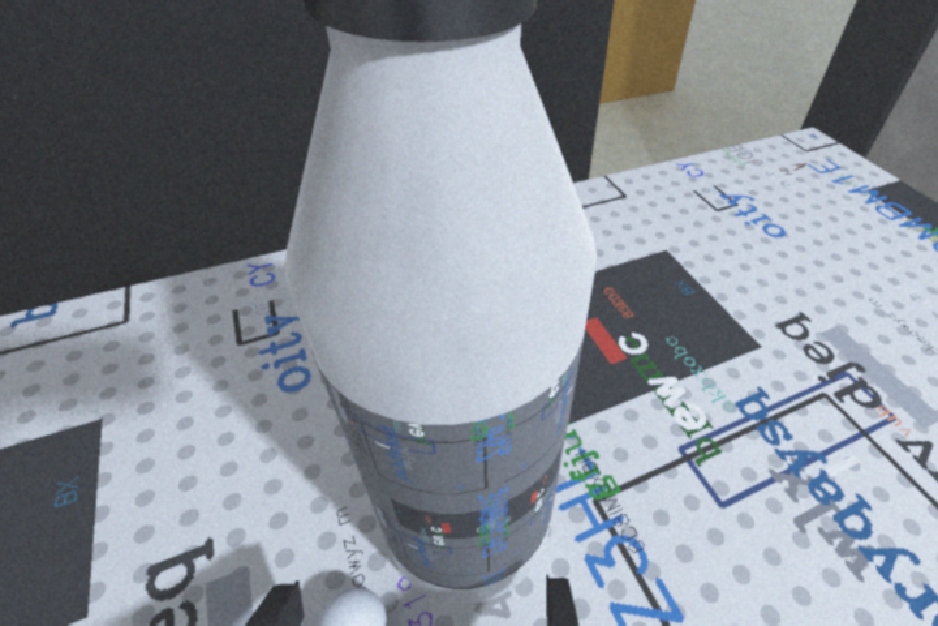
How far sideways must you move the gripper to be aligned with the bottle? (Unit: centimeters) 1.6 right
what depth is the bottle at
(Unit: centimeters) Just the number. 7.6
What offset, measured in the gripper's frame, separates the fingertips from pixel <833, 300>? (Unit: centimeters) 18.9 right, 4.6 up, 14.4 forward
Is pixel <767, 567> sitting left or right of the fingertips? right
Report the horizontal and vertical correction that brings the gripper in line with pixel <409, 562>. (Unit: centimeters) 0.6 left, 0.3 up
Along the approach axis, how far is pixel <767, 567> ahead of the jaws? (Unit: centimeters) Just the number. 3.0
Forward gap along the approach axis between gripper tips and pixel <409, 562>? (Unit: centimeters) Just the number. 0.9
